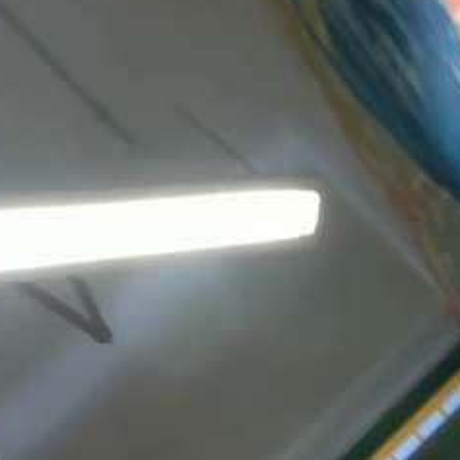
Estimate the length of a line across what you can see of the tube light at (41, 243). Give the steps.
Physical size ≈ 13.9 cm
Edges: (38, 206), (44, 266)
Size in the image = √((44 − 38)² + (266 − 206)²) = 60 px
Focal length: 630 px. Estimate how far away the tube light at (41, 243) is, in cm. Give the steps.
Distance from the camera = focal length × physical size / size in the image = 630 × 13.9 / 60 = 145.9 cm
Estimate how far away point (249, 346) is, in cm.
260.5
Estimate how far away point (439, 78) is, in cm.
122.9
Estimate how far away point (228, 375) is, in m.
2.635
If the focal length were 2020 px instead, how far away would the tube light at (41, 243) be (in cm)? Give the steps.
Distance from the camera = focal length × physical size / size in the image = 2020 × 13.9 / 60 = 468.0 cm
